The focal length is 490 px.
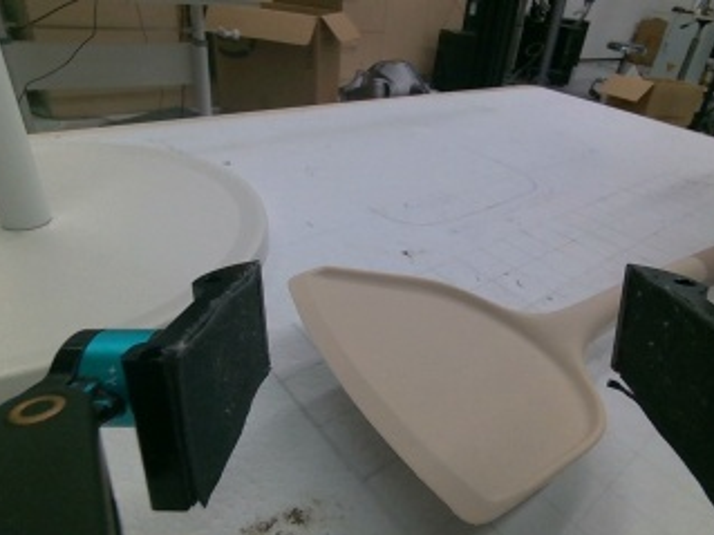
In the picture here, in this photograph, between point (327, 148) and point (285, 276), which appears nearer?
point (285, 276)

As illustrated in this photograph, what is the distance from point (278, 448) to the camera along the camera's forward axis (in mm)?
152

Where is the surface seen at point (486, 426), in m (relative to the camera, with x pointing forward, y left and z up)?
(0.136, -0.037, -0.045)

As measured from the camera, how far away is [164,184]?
0.279 m

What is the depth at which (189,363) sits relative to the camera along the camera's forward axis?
0.213ft

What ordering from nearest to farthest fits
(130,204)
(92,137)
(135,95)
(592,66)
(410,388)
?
(410,388)
(130,204)
(92,137)
(135,95)
(592,66)

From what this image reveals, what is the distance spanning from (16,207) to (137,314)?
8.8 centimetres

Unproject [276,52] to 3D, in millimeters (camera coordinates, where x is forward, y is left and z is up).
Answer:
(2258, 364, 985)

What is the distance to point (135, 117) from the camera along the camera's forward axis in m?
2.290

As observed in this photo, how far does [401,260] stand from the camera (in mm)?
249

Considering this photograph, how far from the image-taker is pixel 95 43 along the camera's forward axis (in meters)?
1.755

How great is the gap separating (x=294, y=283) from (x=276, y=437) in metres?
0.050

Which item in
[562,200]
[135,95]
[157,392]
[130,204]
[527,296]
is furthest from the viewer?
[135,95]

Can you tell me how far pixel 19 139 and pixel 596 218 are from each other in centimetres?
31.6

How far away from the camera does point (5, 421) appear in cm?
5.8

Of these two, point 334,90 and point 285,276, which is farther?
point 334,90

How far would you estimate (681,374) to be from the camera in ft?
0.253

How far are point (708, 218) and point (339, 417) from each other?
0.317m

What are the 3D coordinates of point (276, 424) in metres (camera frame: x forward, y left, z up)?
(0.160, 0.026, -0.051)

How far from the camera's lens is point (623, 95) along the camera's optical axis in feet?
8.348

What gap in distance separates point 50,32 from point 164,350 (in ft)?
7.218

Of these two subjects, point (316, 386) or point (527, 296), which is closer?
point (316, 386)

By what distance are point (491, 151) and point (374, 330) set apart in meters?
0.295
